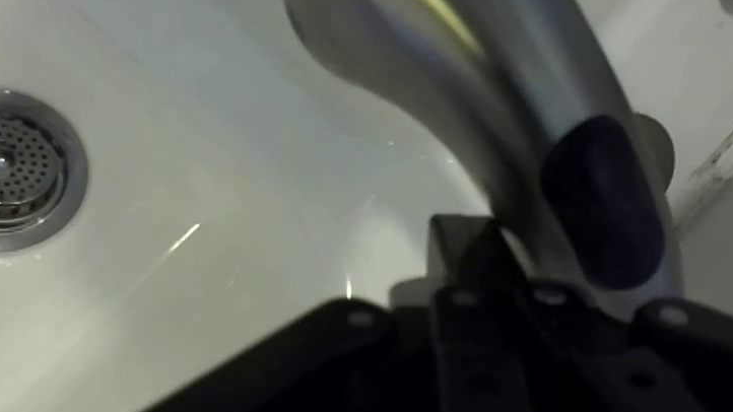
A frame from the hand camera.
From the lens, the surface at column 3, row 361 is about 0.52 m away.
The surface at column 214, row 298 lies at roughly 0.51 m from the camera.
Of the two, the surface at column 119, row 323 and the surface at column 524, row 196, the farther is the surface at column 119, row 323.
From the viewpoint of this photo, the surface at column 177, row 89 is 0.34 m away.
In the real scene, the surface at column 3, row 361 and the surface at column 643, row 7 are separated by 0.47 m, point to point.
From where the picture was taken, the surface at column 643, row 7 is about 0.38 m away.
